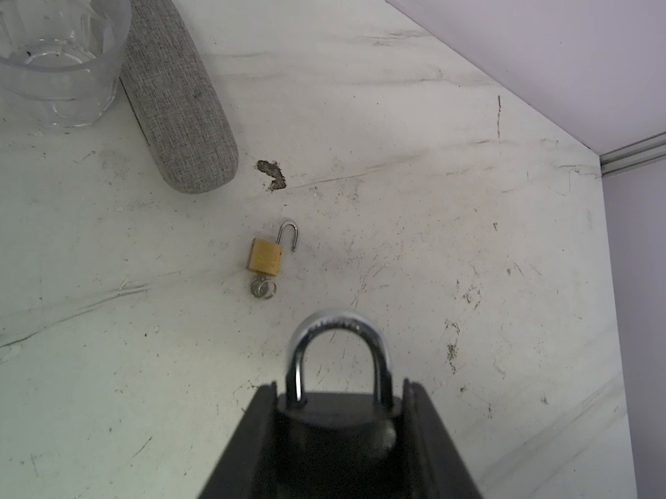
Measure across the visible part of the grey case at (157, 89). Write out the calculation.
True size ~ 5.9 cm
Endpoints: (129, 101), (205, 69)
Size in pixels = sqrt((205 - 129)**2 + (101 - 69)**2) = 82 px
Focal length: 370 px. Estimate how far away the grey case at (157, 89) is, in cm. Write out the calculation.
Distance = focal length * true size / size in pixels = 370 * 5.9 / 82 = 26.6 cm
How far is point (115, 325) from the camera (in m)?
0.246
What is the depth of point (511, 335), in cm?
44.1
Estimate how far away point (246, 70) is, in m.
0.346
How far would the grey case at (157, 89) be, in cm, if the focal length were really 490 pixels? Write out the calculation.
Distance = focal length * true size / size in pixels = 490 * 5.9 / 82 = 35.3 cm
